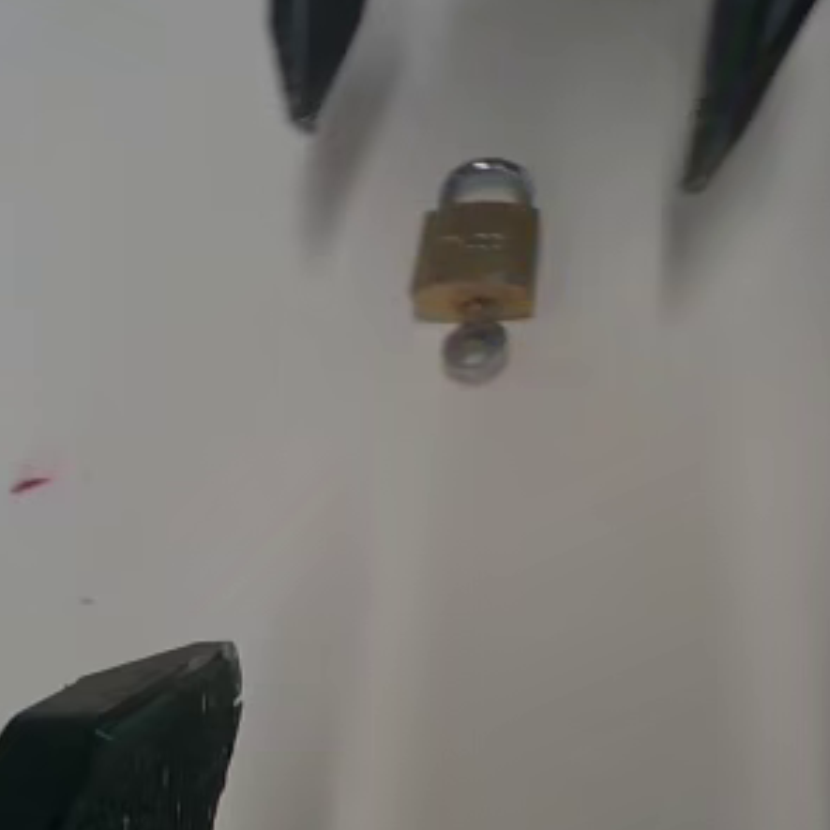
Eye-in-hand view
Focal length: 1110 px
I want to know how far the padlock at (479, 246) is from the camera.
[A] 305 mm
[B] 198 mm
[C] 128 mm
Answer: [B] 198 mm
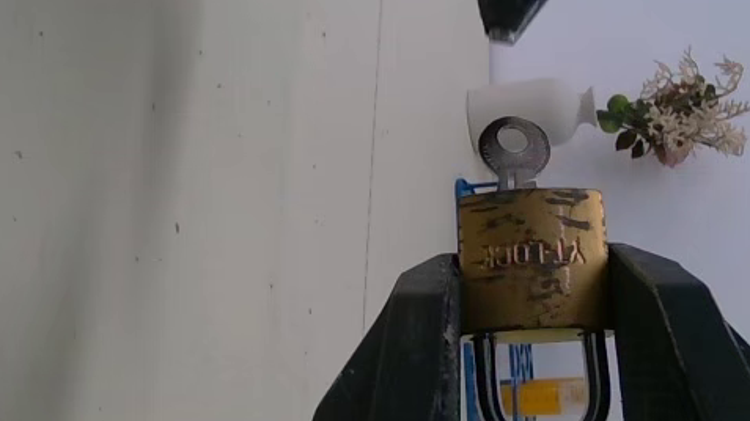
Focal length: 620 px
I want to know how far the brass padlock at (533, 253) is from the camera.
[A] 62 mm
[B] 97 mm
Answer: [B] 97 mm
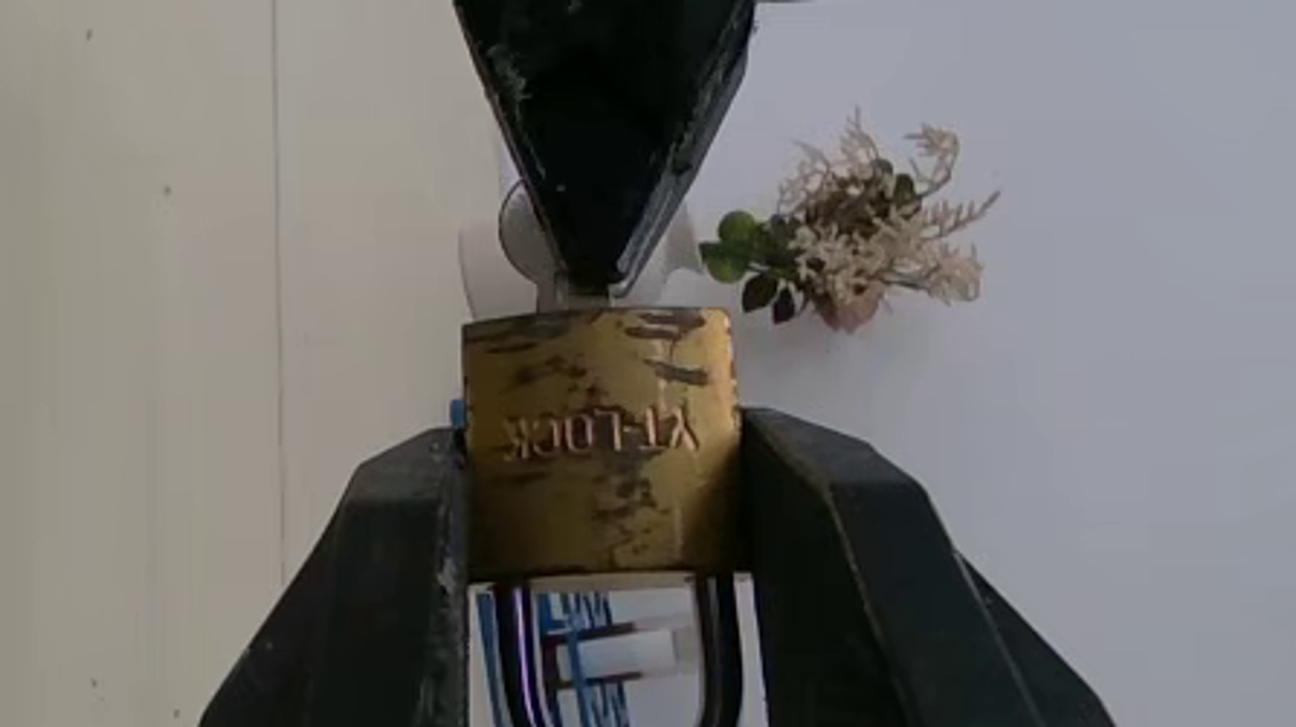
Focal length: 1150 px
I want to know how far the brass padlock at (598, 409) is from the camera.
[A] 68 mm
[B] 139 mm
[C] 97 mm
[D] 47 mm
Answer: [C] 97 mm
